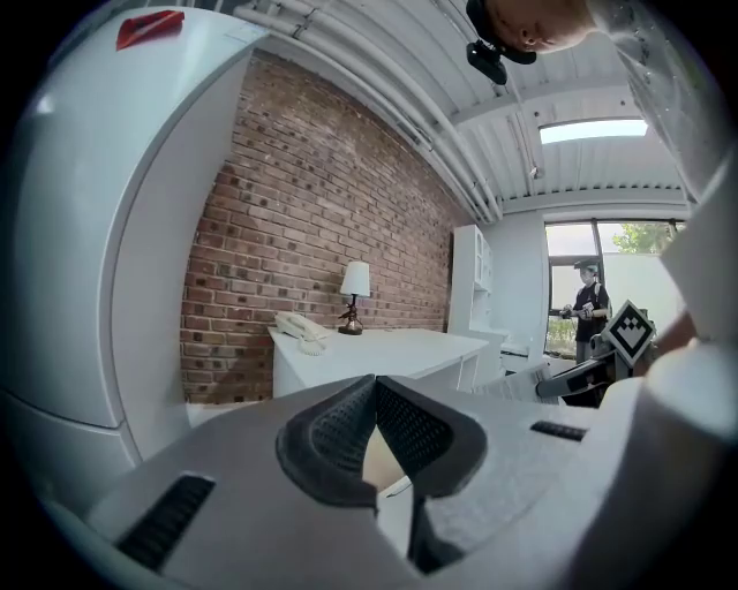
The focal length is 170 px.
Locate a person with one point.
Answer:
(588, 305)

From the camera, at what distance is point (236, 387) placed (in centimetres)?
62.5

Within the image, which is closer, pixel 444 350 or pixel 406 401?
pixel 406 401

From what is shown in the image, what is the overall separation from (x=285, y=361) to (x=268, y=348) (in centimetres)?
37.8

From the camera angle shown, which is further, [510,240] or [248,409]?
[510,240]

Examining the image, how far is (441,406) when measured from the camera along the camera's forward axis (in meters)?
0.07

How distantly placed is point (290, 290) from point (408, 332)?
83.4cm

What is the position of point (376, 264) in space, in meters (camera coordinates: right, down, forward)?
(0.036, -0.194, 1.162)

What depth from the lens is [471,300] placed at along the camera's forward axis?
5.341 feet

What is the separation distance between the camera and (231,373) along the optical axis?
2.016 feet

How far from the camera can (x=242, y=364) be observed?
0.65 m

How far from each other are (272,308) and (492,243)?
3129 millimetres

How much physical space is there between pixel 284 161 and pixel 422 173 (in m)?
1.37

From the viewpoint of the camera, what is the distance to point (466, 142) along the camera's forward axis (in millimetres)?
1469

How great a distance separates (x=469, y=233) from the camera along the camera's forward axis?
5.580 feet

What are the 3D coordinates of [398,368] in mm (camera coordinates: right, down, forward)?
(77, 215, 470)

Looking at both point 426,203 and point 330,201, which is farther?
point 426,203

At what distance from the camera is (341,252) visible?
3.222 feet
